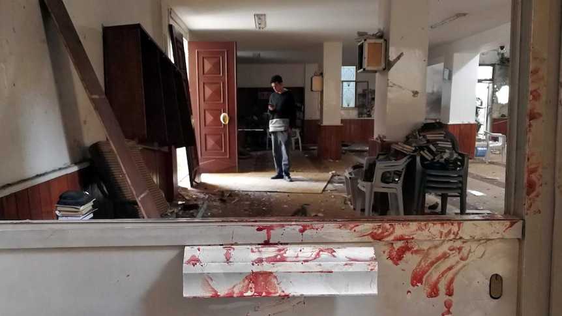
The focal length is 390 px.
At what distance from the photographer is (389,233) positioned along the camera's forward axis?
3.65 ft

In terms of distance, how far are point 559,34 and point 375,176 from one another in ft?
8.74

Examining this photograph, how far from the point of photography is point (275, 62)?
37.8 ft

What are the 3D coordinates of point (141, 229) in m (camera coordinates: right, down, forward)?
(-0.38, 0.20, 1.08)

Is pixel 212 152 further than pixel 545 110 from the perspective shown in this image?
Yes

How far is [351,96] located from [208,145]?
658 centimetres

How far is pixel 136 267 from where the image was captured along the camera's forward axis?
1100 millimetres

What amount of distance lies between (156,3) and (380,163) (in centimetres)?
319

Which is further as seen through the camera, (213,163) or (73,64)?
(213,163)

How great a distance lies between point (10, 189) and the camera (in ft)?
5.57

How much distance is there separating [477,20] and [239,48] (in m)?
4.92

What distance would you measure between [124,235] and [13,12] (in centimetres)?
139

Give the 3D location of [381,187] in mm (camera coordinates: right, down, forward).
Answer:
(941, 274, 3672)

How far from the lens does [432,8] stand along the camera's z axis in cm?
530

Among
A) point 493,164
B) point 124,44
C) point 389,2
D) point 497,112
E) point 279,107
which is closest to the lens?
point 124,44

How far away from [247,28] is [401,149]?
386 cm

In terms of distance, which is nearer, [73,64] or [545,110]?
[545,110]

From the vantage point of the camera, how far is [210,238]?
1101mm

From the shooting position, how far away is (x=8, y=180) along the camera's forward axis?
68.1 inches

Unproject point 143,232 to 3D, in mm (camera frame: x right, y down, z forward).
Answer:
(-379, 207, 1084)

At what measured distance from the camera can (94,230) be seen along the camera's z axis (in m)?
1.08

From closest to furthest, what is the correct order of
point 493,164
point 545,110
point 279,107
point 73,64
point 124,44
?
point 545,110, point 73,64, point 124,44, point 279,107, point 493,164

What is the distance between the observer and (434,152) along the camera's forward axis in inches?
145
